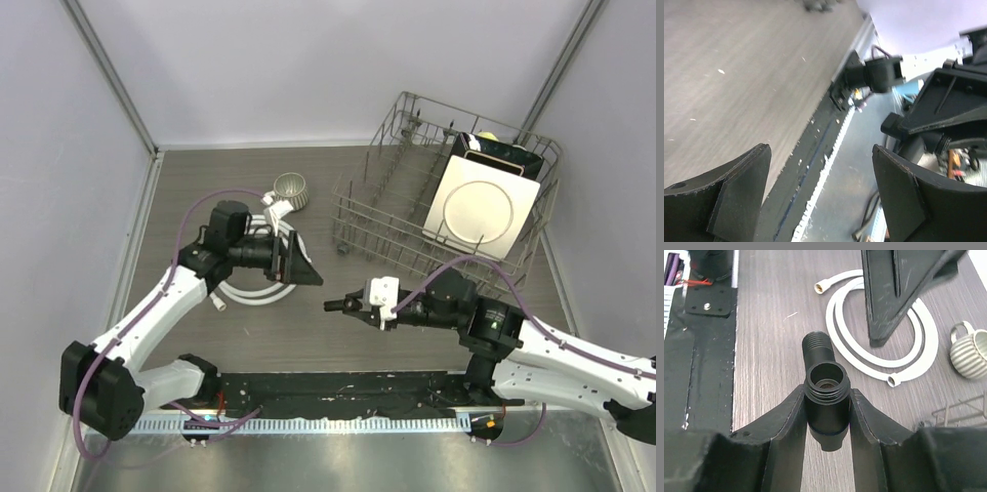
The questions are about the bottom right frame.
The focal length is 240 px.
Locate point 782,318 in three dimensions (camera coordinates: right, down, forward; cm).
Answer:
(-8.0, -9.8, 44.0)

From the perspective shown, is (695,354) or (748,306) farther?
(748,306)

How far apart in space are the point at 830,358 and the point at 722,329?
0.317m

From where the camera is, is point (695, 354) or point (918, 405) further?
point (918, 405)

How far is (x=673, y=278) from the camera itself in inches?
16.14

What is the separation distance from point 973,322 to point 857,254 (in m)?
0.354

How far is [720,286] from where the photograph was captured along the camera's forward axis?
16.57 inches

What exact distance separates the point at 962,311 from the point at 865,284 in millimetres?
556

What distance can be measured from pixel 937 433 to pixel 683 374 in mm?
390

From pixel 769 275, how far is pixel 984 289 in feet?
2.086

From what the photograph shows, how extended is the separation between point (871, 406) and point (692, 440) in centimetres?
8.2

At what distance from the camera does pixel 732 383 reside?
36.8 centimetres

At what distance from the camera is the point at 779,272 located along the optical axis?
48.3cm

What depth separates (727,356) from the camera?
1.254ft

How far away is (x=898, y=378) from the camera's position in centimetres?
42.4

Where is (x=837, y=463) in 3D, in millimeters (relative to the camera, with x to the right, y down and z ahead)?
(18, 143, 365)

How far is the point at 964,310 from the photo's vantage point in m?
0.613

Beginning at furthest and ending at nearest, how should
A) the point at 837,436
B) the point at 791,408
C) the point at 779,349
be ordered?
the point at 779,349 → the point at 837,436 → the point at 791,408

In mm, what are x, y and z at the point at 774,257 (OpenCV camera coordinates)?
(-109, -241, 494)

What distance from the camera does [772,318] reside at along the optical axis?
1.428ft

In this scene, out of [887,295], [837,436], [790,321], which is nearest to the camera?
[837,436]

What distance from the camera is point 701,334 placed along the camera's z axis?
0.382 m
